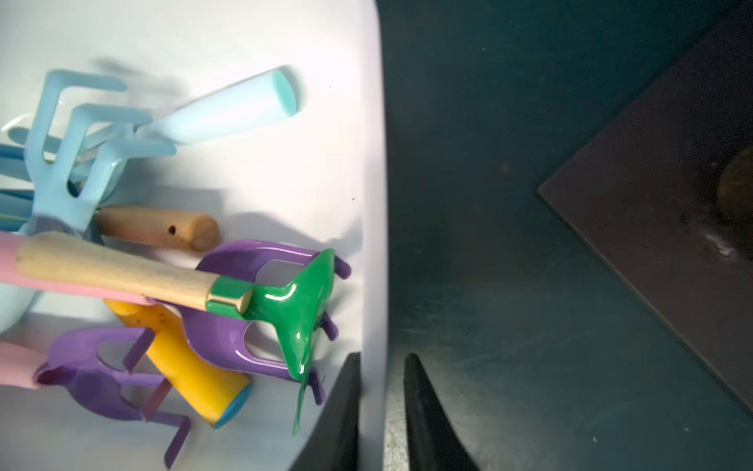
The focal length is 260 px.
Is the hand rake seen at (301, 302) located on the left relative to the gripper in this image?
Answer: Yes
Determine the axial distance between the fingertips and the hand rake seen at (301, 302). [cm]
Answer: About 2.6 cm
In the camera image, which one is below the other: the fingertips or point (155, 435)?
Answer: Point (155, 435)
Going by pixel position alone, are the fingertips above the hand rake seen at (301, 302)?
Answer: No
